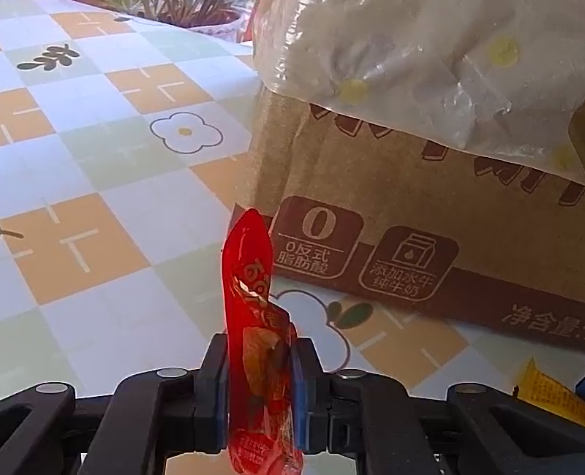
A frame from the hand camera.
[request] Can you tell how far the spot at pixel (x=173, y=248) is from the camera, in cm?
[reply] Approx. 25.2 cm
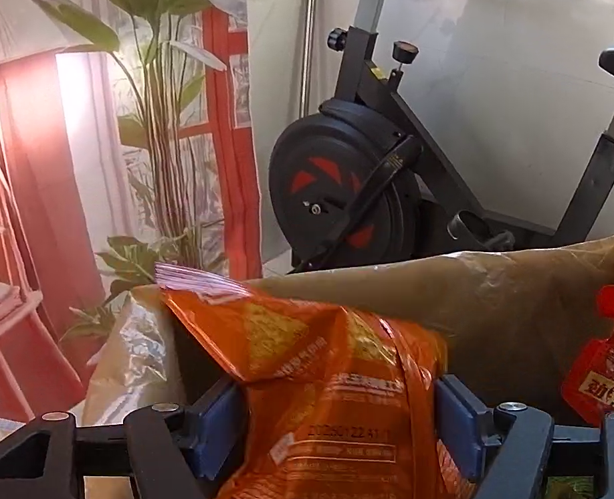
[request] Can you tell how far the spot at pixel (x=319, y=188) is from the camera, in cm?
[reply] Approx. 124.1 cm
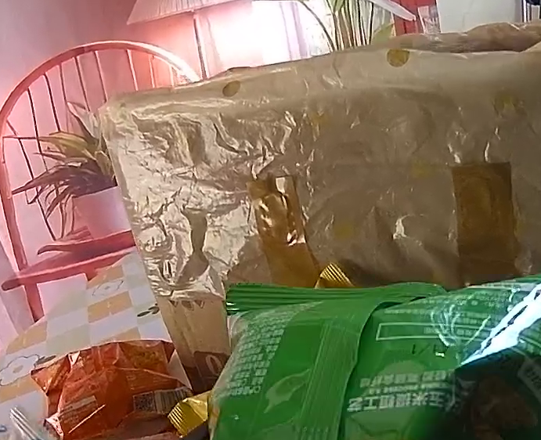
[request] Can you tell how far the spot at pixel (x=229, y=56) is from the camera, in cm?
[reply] Approx. 101.3 cm
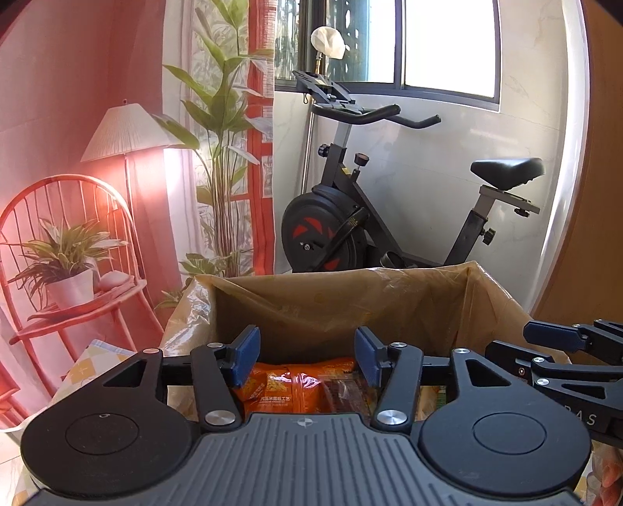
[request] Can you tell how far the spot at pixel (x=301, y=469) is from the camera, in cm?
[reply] Approx. 4.5 cm
